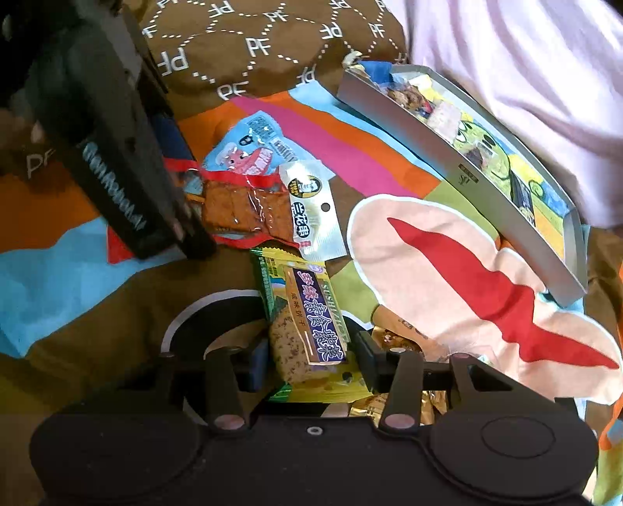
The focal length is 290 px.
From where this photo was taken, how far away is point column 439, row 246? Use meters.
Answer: around 0.217 meters
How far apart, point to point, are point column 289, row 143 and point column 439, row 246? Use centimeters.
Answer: around 14.8 centimeters
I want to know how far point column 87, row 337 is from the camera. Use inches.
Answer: around 4.1 inches
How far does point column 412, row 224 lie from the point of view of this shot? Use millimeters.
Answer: around 225 millimeters
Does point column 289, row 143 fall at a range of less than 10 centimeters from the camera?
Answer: no
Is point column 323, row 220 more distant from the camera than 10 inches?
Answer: no
